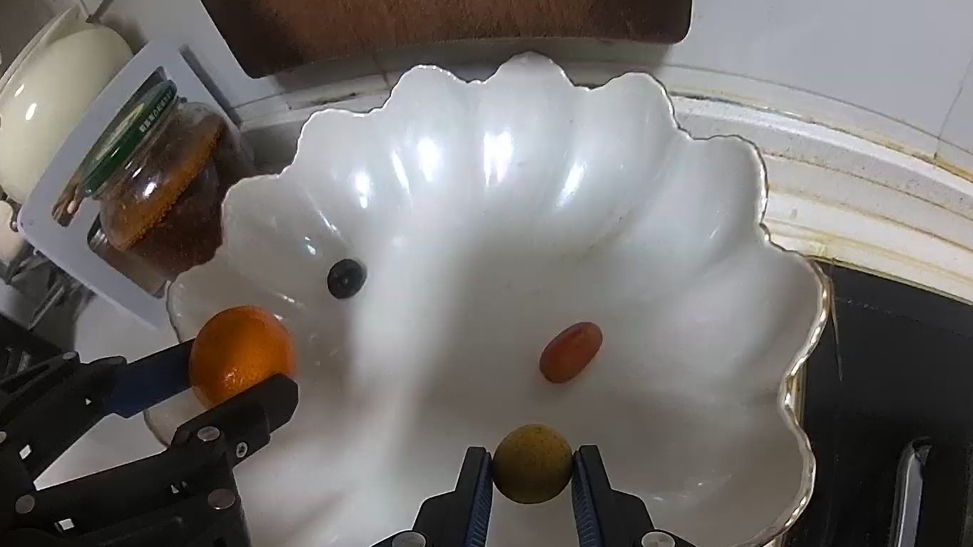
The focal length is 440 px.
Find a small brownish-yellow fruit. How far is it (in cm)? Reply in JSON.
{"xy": [534, 456], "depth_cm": 11.0}
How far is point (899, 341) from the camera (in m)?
0.163
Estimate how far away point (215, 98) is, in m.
0.266
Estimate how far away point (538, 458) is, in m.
0.109
